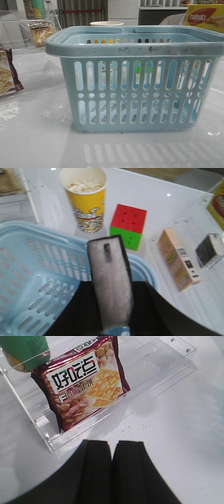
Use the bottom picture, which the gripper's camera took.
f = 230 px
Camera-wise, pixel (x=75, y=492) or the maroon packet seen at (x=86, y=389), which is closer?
Pixel (x=75, y=492)
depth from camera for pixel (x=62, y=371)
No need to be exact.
Around 33 cm
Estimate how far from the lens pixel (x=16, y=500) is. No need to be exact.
Around 7 cm
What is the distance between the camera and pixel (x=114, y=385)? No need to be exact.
Around 41 cm
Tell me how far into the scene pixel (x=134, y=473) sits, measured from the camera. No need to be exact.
Around 9 cm
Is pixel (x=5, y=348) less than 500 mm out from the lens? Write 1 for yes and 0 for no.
1
